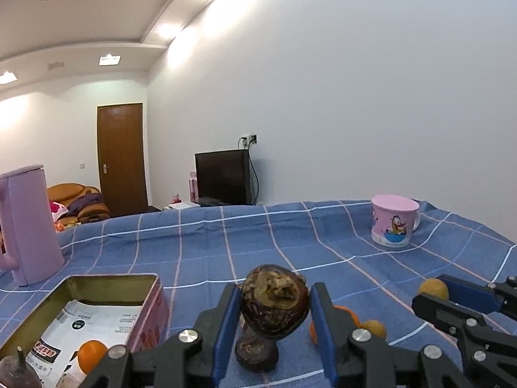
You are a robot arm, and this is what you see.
> From the camera's view, a person staring at the orange @ [91, 353] hears 'look at the dark brown fruit @ [276, 301]'. Which way do they turn, left or right?
Right.
> Is the dark brown fruit @ [276, 301]'s pixel column index in the image lower than the orange @ [91, 353]'s?
No.
